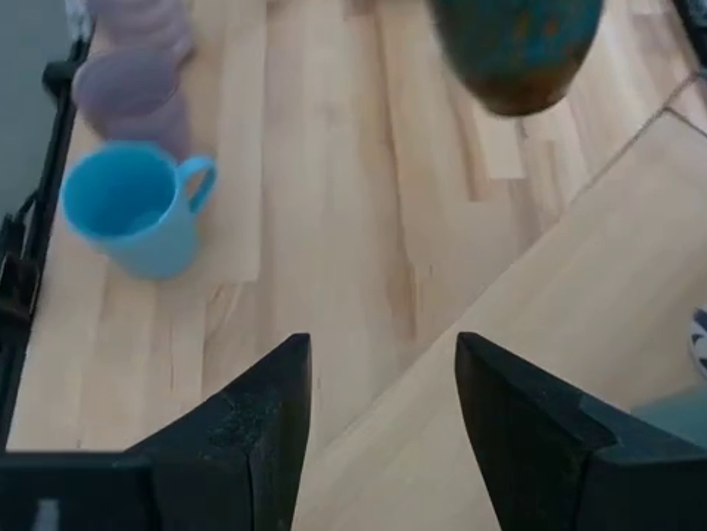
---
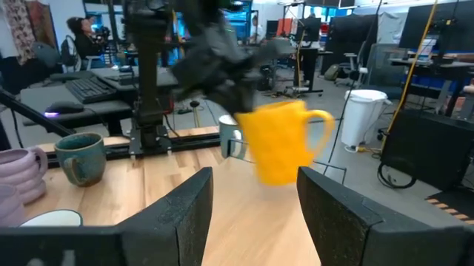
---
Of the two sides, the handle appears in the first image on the left.
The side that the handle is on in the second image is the left.
